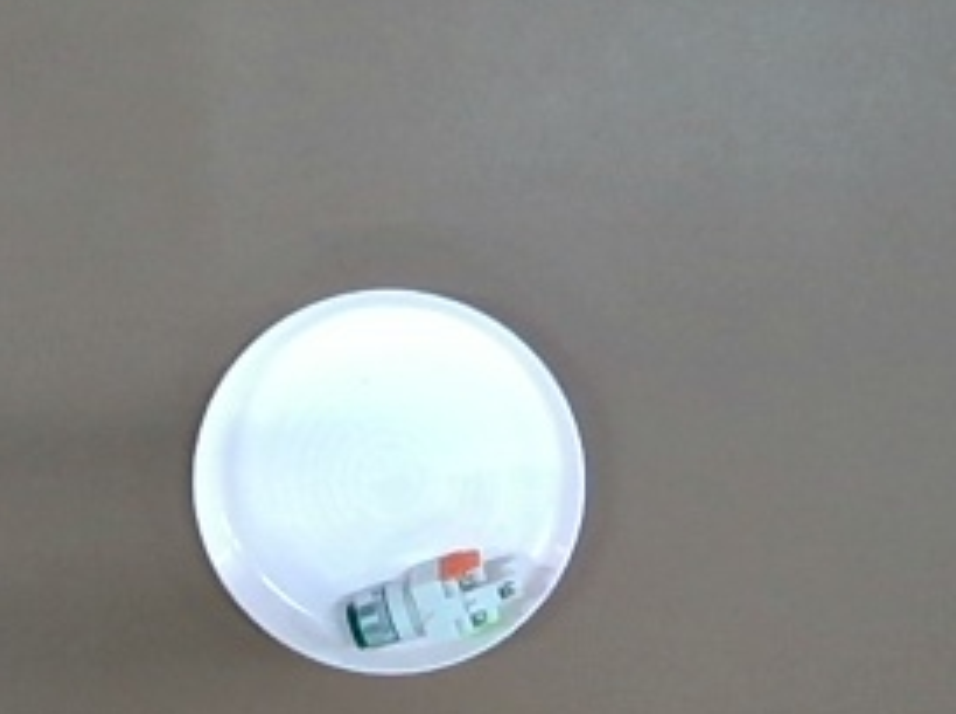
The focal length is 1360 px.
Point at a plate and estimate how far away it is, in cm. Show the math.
Position in the image: (372, 439)
Opposite edges: (194, 483), (586, 483)
Span in pixels = 586 - 194 = 392 px
Actual span ≈ 18.6 cm
Depth = focal length * actual span / span in pixels = 1360 * 18.6 / 392 = 64.5 cm
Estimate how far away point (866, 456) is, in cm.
65.1
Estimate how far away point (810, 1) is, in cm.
62.2
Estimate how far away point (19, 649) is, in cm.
67.4
